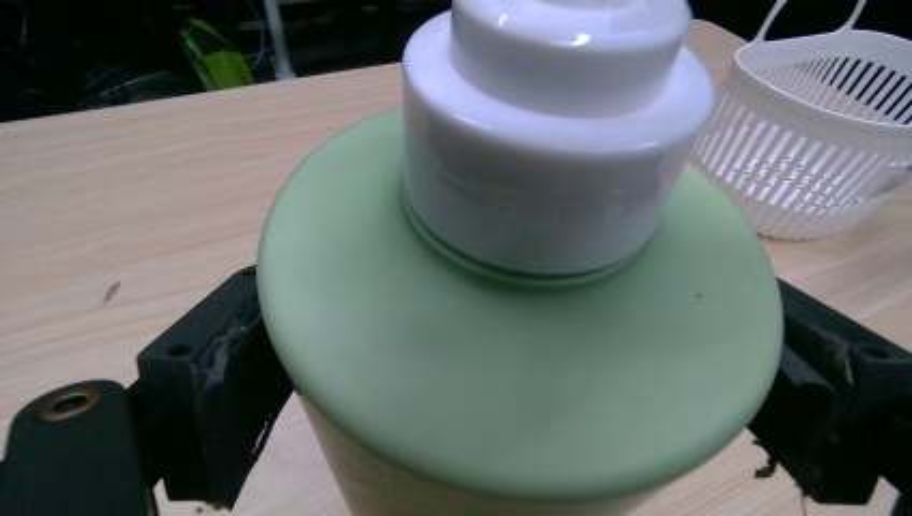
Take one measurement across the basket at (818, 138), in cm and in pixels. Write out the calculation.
True size ≈ 15.1 cm
Edge pixels: (802, 37), (802, 237)
Size in pixels = 237 − 37 = 200 px
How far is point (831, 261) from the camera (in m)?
0.330
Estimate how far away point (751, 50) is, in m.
0.319
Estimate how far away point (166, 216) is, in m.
0.324
